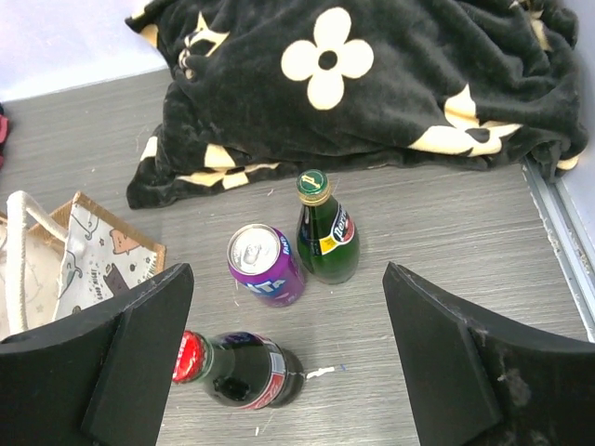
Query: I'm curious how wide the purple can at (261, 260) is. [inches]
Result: 2 in.
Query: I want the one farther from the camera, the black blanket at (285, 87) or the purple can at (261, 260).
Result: The black blanket.
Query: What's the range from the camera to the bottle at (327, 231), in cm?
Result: 33 cm.
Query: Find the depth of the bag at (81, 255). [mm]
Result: 366 mm.
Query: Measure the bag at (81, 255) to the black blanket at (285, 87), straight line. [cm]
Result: 29 cm.
